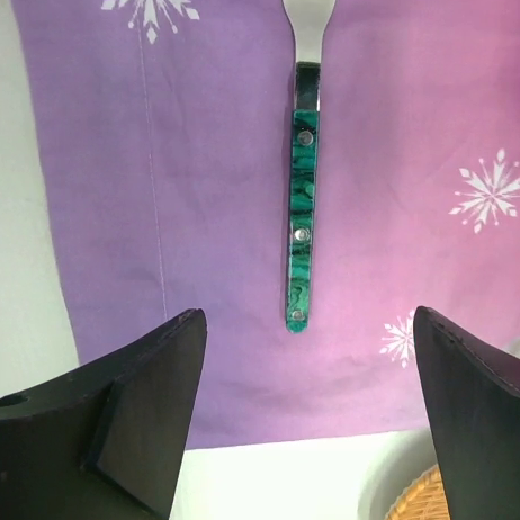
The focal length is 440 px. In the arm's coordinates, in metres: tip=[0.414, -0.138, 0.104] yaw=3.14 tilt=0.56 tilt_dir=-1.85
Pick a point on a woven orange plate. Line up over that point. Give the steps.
Woven orange plate: pixel (418, 510)
Going straight down, the gripper lands at: (282, 250)
Error right in the image ≈ 0.088 m
Error up in the image ≈ -0.193 m
Image right, in the arm's axes = (cos(yaw), sin(yaw)) = (cos(3.14), sin(3.14)) = (-1.000, 0.002)
Image up, in the arm's axes = (-sin(yaw), cos(yaw)) = (-0.002, -1.000)
Move = error right · image right + error up · image up = 0.088 · (-1.000, 0.002) + (-0.193) · (-0.002, -1.000) = (-0.088, 0.193) m
Goal = tip + move = (0.414, -0.138) + (-0.088, 0.193) = (0.326, 0.055) m
Distance to move = √((-0.088)² + 0.193²) = 0.212 m
Lined up already (within 0.02 m)? 0.212 ≥ 0.02, so no
